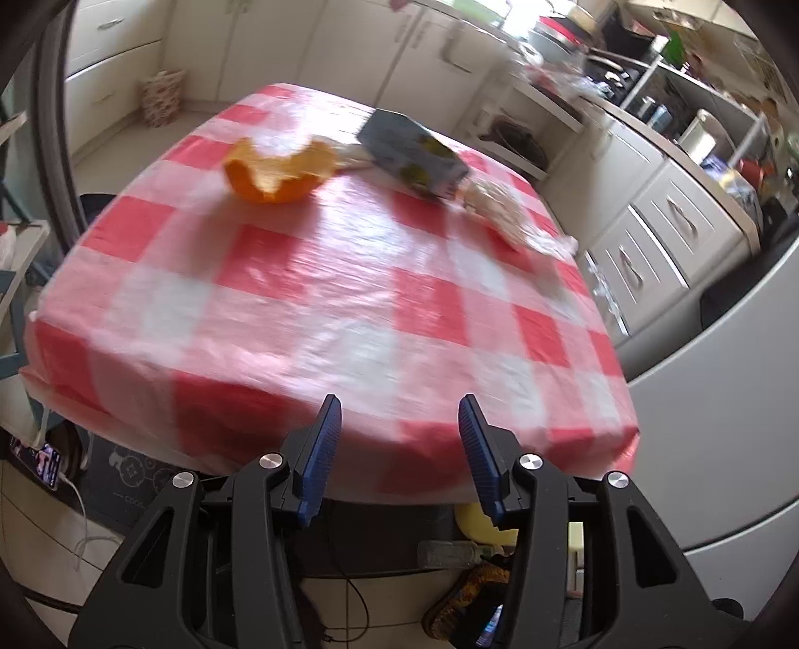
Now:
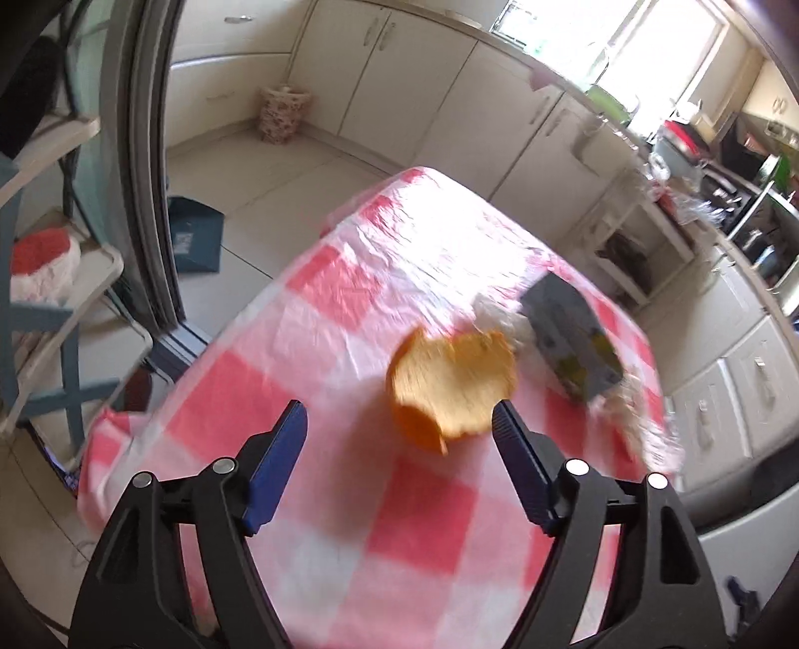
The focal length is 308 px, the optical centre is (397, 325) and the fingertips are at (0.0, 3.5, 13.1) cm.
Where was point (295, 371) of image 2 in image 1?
[168, 194]
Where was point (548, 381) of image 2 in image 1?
[394, 186]
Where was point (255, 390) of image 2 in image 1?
[140, 207]
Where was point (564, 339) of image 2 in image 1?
[400, 153]
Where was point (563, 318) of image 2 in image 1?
[394, 138]
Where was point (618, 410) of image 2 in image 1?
[479, 201]
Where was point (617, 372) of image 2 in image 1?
[454, 160]
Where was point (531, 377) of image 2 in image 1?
[374, 183]
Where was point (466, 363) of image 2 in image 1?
[297, 166]
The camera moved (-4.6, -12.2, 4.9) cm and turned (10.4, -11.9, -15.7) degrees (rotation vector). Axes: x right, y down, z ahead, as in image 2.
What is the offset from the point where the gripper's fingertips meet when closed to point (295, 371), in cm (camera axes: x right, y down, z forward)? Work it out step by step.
Same point in image 1: (168, 194)
Lens distortion: too large to triangulate
Depth ≈ 15.6 cm
Right of the camera ≈ -5.4 cm
Down from the camera ≈ 2.5 cm
Offset = (right, down, depth) − fingertips = (-5.4, 2.5, 15.6) − (0.0, 3.5, 13.1) = (-5.4, -1.0, 2.5) cm
Between the fingers? no
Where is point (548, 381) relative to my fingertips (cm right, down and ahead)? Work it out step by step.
Same point in image 1: (394, 186)
Lens distortion: too large to triangulate
Depth ≈ 24.4 cm
Right of the camera ≈ 13.2 cm
Down from the camera ≈ 4.9 cm
Offset = (right, down, depth) − fingertips = (13.2, 4.9, 24.4) − (0.0, 3.5, 13.1) = (13.2, 1.4, 11.3) cm
Between the fingers? no
